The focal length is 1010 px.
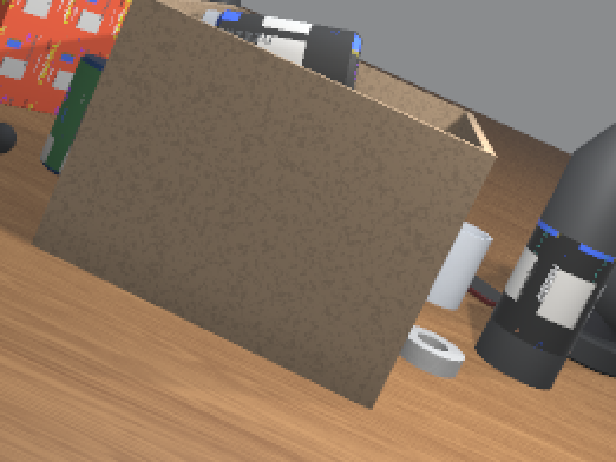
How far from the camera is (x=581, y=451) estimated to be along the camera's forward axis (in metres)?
0.93

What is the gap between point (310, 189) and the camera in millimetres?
773

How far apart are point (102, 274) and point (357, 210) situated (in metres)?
0.21

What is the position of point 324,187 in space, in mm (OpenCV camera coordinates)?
(12, -34, 771)

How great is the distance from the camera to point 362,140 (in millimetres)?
761

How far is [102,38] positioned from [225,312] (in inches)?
22.55

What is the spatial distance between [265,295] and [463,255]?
0.45 m

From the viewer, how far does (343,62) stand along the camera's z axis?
0.90 m

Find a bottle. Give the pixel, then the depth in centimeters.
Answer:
[574, 251], 102.0 centimeters

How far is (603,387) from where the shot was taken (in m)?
1.18

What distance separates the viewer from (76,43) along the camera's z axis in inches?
48.07

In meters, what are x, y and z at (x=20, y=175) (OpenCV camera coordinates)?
(-0.277, -0.054, 0.962)

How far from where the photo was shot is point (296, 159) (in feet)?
2.53

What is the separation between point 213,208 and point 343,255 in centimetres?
10.7

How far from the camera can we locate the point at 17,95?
1.20 meters
